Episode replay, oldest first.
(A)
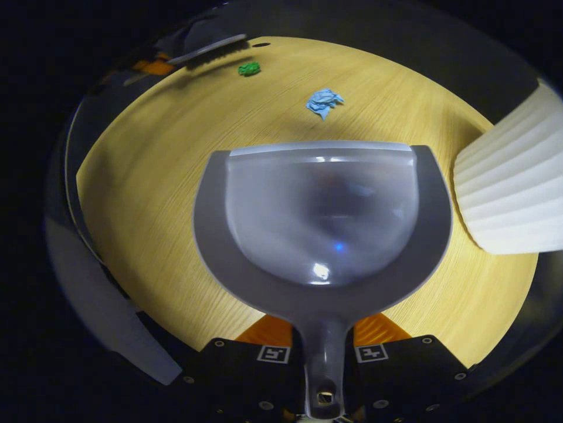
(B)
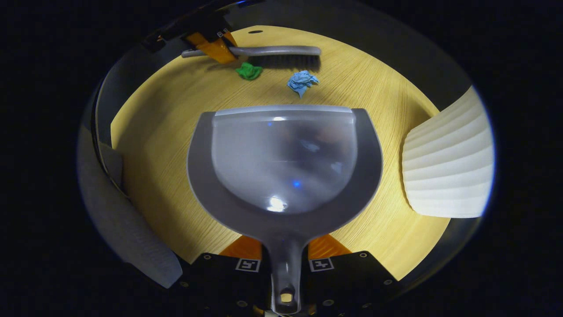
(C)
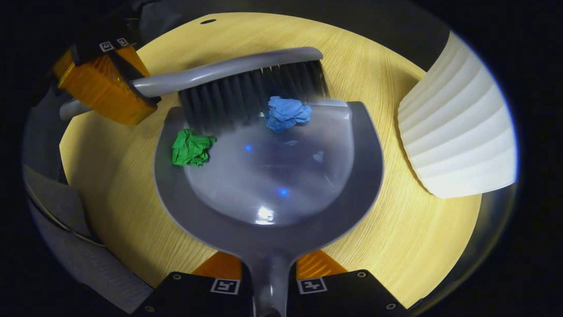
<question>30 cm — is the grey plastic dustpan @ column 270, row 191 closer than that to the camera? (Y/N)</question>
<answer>Y</answer>
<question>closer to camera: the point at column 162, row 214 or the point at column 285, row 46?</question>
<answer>the point at column 162, row 214</answer>
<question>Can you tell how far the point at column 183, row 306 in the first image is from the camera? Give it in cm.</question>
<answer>17.0 cm</answer>
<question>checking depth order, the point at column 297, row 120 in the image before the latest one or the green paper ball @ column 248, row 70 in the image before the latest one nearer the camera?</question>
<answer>the point at column 297, row 120 in the image before the latest one</answer>
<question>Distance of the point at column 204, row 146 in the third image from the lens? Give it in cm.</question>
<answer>16.0 cm</answer>
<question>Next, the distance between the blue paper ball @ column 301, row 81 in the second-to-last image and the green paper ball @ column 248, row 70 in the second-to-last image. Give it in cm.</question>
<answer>10.6 cm</answer>
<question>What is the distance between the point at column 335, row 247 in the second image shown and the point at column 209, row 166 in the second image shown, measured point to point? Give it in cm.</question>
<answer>16.1 cm</answer>
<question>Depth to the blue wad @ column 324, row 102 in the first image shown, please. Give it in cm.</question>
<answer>20.6 cm</answer>
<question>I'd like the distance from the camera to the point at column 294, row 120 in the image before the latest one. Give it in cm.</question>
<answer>16.8 cm</answer>
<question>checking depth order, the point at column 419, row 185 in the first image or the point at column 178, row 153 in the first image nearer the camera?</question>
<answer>the point at column 419, row 185 in the first image</answer>
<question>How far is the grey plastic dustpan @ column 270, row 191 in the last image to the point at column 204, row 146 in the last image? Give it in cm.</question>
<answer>8.7 cm</answer>
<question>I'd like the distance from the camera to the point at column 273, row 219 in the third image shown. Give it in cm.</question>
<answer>15.2 cm</answer>
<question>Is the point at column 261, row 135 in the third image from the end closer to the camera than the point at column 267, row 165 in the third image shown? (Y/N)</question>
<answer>N</answer>
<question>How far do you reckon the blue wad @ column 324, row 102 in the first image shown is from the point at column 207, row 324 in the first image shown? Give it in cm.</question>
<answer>33.8 cm</answer>
